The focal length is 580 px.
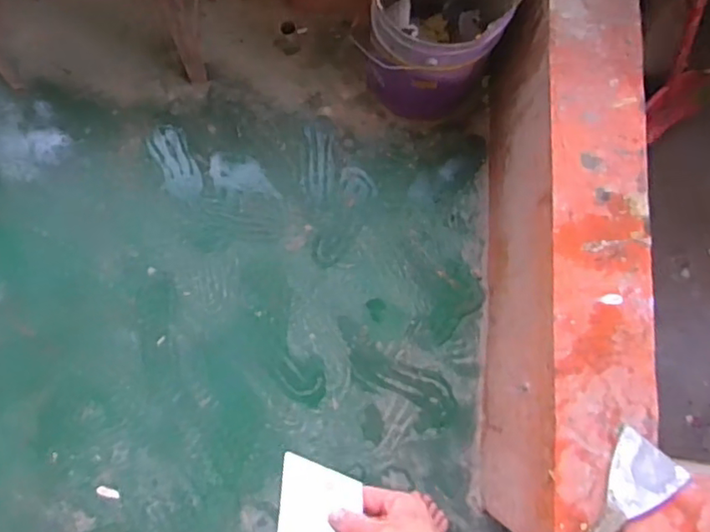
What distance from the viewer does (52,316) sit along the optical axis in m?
1.31

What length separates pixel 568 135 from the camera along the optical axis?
1.07 metres

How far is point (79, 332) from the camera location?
51.97 inches

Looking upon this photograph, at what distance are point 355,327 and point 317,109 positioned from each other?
554 millimetres

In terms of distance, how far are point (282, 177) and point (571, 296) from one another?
2.347ft

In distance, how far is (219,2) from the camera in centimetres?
143.1

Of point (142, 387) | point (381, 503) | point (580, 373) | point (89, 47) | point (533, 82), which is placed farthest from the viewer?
point (89, 47)

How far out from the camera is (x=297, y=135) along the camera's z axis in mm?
1446

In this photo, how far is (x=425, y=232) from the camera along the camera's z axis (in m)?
1.45

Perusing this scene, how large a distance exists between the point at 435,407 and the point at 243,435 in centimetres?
43.4

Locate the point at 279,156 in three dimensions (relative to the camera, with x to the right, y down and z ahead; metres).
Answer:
(-0.196, -0.279, 1.431)

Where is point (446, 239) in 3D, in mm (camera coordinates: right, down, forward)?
(208, -69, 1447)

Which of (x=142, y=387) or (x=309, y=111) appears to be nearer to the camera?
(x=142, y=387)

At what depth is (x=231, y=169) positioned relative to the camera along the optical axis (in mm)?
1423

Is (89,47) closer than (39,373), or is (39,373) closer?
(39,373)

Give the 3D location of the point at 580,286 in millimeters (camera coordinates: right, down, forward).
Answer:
(368, 29, 1042)

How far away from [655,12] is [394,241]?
0.73 m

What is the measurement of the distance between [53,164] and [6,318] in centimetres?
39.5

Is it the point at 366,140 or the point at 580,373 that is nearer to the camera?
the point at 580,373

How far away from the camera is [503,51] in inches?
54.20

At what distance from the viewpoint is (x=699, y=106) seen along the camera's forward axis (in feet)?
4.75

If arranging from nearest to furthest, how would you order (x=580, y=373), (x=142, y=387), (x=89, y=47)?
1. (x=580, y=373)
2. (x=142, y=387)
3. (x=89, y=47)

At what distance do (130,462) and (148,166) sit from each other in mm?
702
